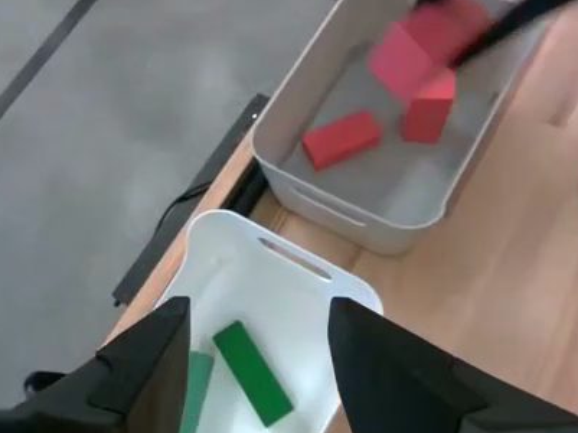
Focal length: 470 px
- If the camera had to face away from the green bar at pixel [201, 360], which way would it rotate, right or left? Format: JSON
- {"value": "right"}
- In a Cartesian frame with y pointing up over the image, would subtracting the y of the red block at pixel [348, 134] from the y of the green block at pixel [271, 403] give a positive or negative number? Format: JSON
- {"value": "negative"}
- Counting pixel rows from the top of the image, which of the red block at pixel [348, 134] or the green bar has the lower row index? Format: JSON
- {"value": "the red block"}
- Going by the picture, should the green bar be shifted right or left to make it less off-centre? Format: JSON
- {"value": "right"}
